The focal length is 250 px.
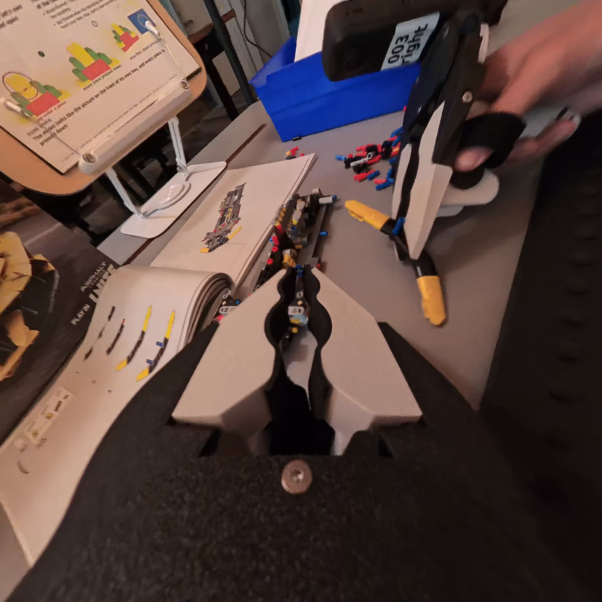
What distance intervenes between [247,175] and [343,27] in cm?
30.3

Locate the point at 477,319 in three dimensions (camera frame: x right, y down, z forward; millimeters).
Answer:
(123, 13, 176)

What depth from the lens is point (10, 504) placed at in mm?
233

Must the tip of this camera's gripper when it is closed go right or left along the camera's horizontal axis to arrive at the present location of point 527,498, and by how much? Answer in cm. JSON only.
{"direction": "right", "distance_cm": 9.7}

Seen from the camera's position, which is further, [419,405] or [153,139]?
[153,139]

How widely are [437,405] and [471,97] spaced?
0.188 metres

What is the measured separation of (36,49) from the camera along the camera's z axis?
0.314 meters

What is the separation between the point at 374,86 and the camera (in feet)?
1.187

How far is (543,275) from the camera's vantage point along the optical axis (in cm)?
15.8

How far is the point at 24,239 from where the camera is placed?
293 mm

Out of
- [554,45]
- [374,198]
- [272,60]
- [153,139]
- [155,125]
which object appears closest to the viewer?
[554,45]

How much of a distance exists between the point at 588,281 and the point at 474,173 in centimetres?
9.6

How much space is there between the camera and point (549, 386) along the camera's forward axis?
12.6 cm

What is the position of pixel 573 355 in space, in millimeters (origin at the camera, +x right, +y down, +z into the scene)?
(139, 28, 129)

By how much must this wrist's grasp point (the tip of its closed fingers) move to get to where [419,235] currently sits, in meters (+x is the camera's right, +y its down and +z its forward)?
(0.087, -0.033, 0.032)

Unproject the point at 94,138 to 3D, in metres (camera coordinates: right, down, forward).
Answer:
(-0.283, -0.222, 0.346)

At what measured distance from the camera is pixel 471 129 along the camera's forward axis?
0.165m

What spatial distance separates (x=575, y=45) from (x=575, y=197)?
88 millimetres

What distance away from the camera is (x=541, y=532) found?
0.332 ft

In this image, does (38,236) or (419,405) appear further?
(38,236)

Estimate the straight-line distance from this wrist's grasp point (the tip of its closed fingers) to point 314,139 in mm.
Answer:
390

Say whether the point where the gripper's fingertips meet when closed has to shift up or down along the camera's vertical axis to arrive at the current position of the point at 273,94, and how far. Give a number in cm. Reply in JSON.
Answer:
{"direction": "up", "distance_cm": 31.9}

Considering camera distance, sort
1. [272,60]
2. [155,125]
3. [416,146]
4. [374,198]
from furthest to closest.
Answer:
[272,60]
[155,125]
[374,198]
[416,146]

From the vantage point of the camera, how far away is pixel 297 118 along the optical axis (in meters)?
0.433

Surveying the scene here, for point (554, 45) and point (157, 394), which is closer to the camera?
point (157, 394)

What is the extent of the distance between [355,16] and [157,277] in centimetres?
29.1

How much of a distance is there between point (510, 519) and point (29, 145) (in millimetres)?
516
